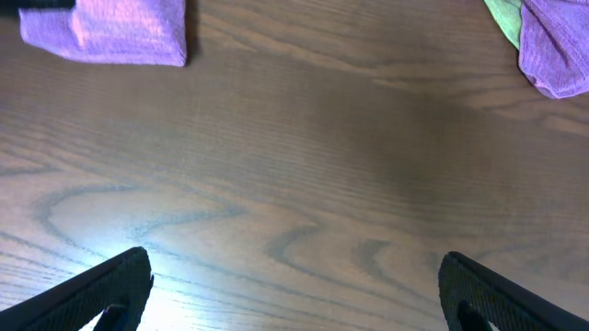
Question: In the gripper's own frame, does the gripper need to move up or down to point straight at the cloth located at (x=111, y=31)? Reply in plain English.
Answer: Move up.

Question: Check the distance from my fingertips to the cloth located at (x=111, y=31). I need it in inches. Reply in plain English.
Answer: My estimate: 13 in.

